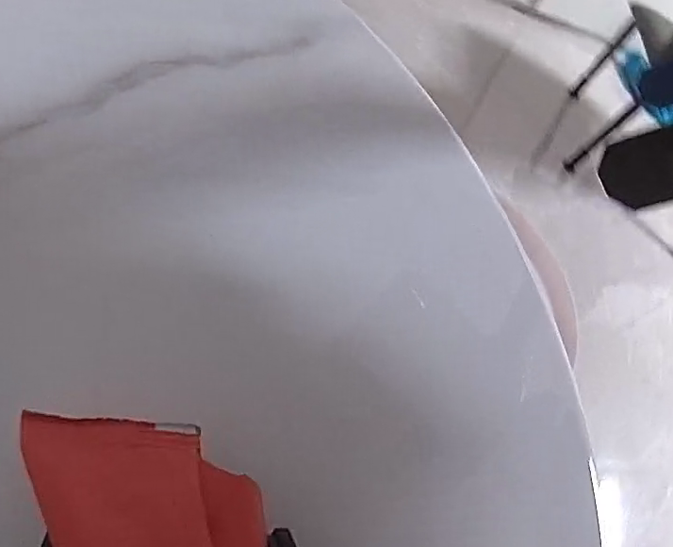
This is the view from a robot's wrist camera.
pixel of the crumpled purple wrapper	Can't see any crumpled purple wrapper
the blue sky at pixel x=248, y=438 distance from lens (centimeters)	Not in this picture
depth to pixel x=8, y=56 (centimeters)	18
